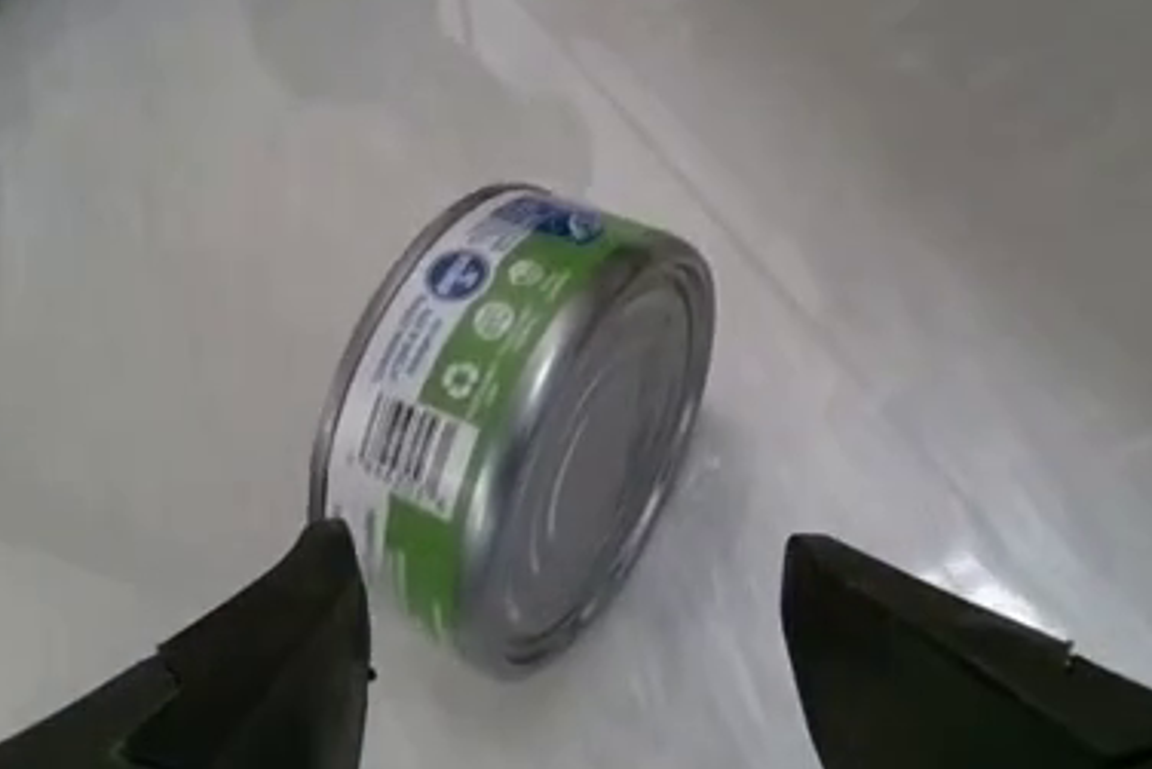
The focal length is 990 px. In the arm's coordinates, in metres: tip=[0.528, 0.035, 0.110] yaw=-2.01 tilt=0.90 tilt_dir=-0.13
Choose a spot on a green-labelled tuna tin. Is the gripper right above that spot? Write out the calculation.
Green-labelled tuna tin: pixel (516, 396)
Where the gripper would land: (726, 721)
Gap right in the image ≈ -0.010 m
Gap up in the image ≈ 0.026 m
Image right, in the arm's axes = (cos(yaw), sin(yaw)) = (cos(-2.01), sin(-2.01)) = (-0.425, -0.905)
Image up, in the arm's axes = (-sin(yaw), cos(yaw)) = (0.905, -0.425)
Move = gap right * image right + gap up * image up = -0.010 * (-0.425, -0.905) + 0.026 * (0.905, -0.425) = (0.028, -0.002) m
New position = tip + move = (0.528, 0.035) + (0.028, -0.002) = (0.556, 0.033) m
Distance to move = sqrt(0.028^2 + (-0.002)^2) = 0.028 m
Lined up (within 0.02 m)? 0.028 >= 0.02, so no
